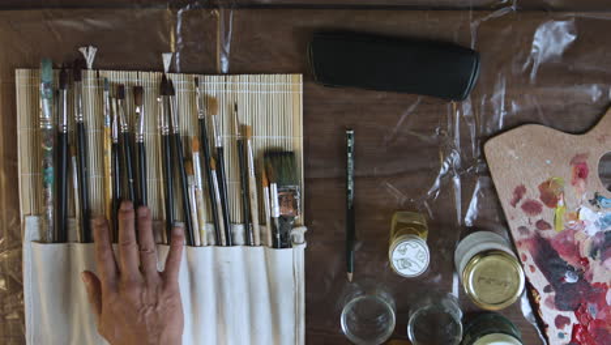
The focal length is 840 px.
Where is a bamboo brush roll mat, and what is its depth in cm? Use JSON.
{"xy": [227, 90], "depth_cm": 97.1}
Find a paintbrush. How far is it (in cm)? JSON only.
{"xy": [81, 150], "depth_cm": 96.7}
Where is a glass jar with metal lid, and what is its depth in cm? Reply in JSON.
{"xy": [488, 271], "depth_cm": 92.6}
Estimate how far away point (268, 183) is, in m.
0.959
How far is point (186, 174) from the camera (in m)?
0.962
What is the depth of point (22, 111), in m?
0.973
